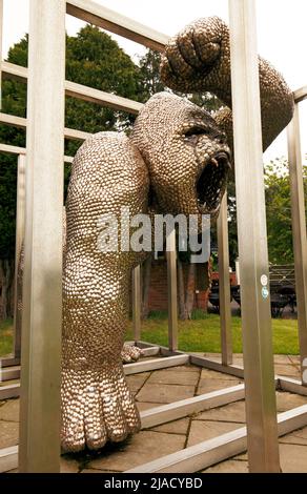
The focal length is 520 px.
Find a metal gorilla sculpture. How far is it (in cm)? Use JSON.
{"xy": [124, 181], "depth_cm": 417.3}
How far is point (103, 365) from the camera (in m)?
3.939
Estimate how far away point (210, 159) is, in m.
4.333
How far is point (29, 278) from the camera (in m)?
2.502
